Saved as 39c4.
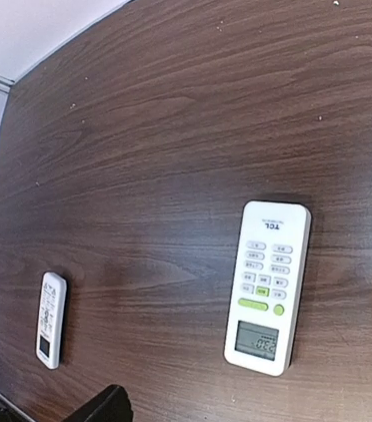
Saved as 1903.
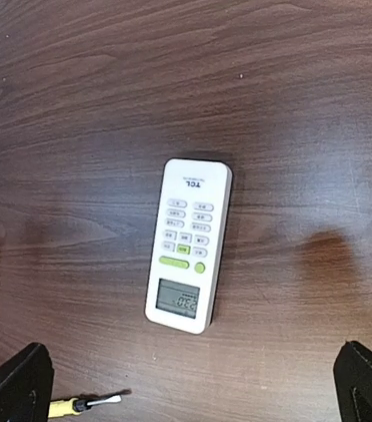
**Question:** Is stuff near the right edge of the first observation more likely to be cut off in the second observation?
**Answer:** no

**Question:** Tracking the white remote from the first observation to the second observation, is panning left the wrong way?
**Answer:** no

